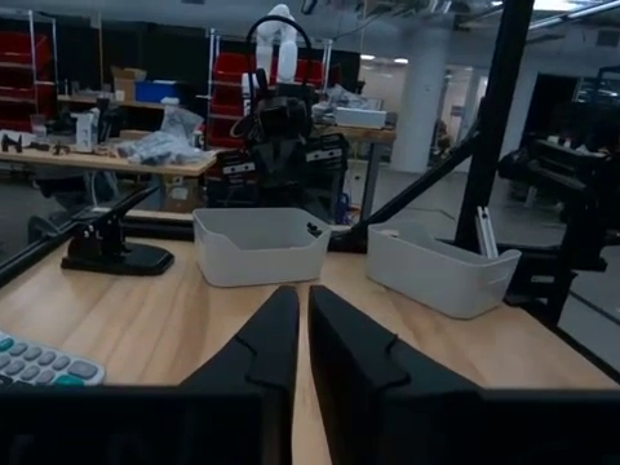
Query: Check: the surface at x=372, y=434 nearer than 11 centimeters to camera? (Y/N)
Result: Y
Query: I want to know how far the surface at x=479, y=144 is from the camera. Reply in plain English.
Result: The z-distance from the camera to the surface at x=479, y=144 is 75.5 centimeters.
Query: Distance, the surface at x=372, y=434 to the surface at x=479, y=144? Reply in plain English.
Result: The estimated distance from the surface at x=479, y=144 to the surface at x=372, y=434 is 76.9 centimeters.
